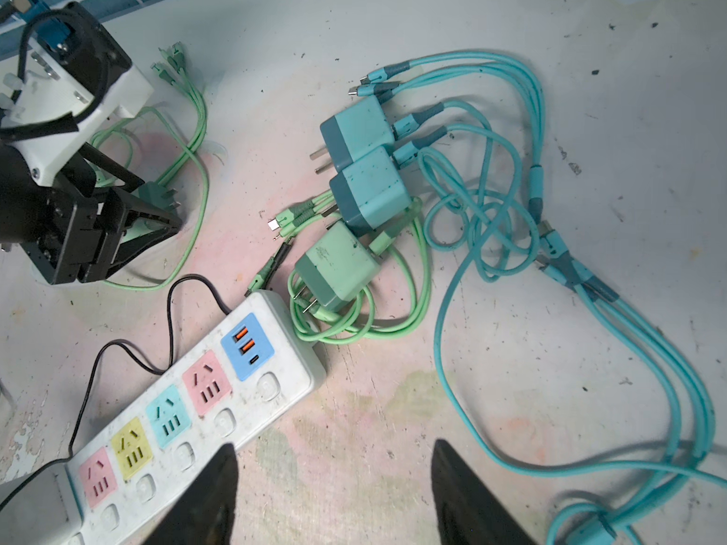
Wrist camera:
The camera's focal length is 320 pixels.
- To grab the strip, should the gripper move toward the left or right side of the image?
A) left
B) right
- A) left
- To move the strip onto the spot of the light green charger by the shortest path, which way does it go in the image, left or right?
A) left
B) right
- B) right
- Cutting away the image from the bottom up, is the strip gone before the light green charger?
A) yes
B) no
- A) yes
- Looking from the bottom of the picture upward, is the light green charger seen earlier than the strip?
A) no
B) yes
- A) no
